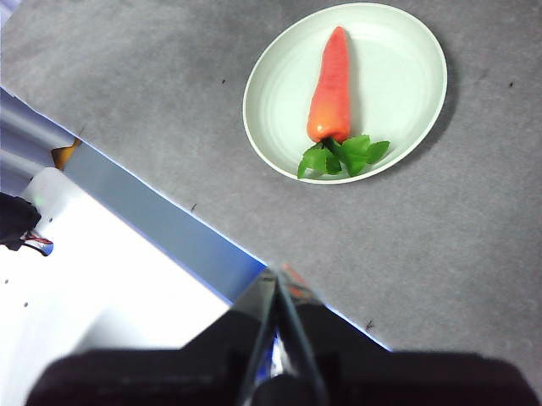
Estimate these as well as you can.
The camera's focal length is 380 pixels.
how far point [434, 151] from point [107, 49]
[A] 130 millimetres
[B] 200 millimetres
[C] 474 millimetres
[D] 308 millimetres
C
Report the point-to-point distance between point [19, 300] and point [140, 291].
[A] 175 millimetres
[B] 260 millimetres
A
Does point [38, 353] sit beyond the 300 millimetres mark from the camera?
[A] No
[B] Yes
B
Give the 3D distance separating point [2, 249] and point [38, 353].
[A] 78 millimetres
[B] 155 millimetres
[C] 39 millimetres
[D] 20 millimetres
B
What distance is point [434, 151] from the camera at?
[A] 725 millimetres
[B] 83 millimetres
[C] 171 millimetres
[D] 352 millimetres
D
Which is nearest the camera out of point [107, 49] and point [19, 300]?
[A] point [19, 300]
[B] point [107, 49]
A
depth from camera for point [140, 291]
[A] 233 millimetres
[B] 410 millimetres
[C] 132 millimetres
B
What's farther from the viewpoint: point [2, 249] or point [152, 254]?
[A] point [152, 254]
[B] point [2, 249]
B
